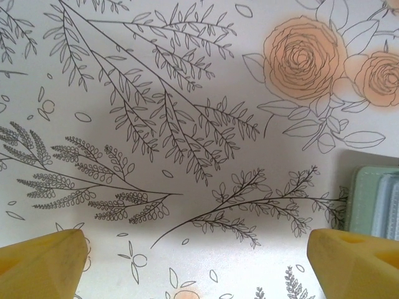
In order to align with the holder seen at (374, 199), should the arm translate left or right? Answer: right
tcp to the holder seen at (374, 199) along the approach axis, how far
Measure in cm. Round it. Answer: 3 centimeters
